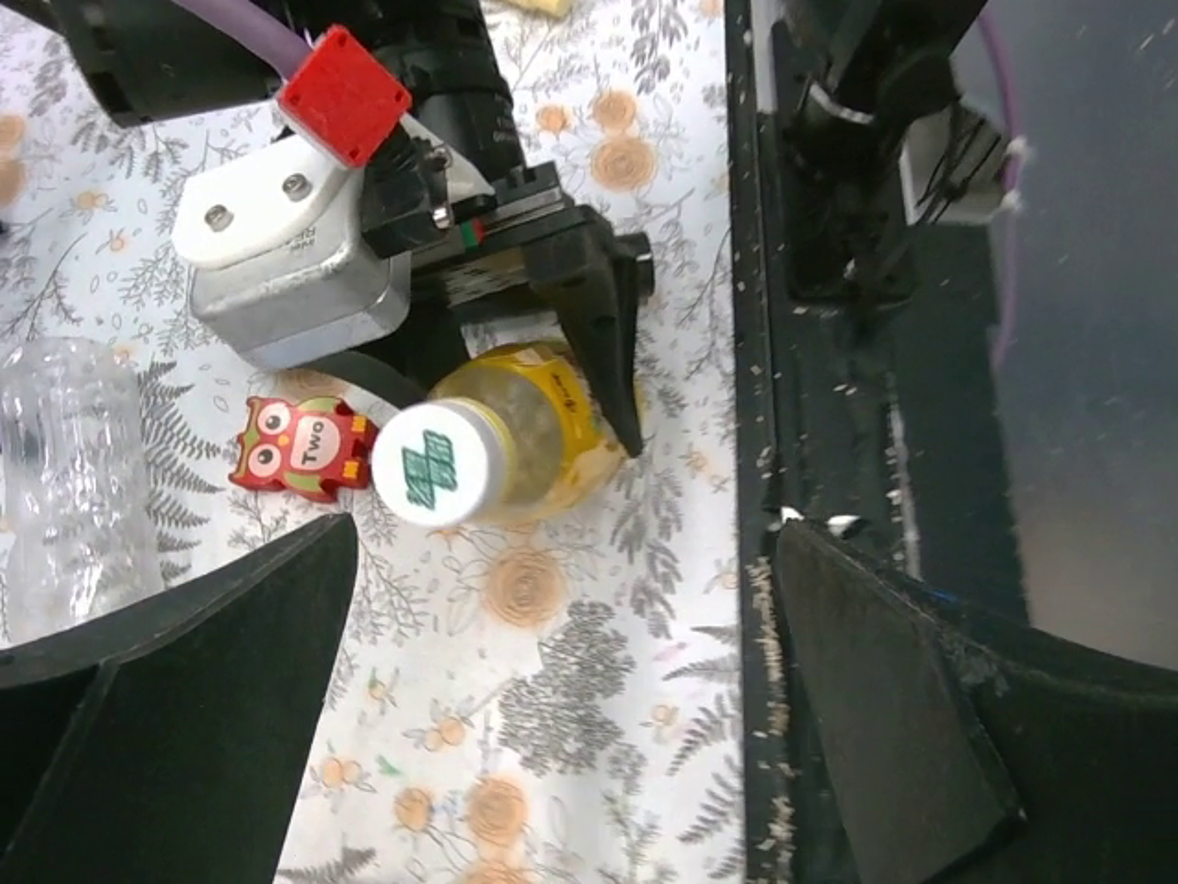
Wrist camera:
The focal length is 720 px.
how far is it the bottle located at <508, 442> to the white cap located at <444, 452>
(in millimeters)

17 mm

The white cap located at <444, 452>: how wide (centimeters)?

3.3 cm

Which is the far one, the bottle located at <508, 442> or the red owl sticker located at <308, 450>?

the red owl sticker

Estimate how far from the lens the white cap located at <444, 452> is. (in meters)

0.169 m

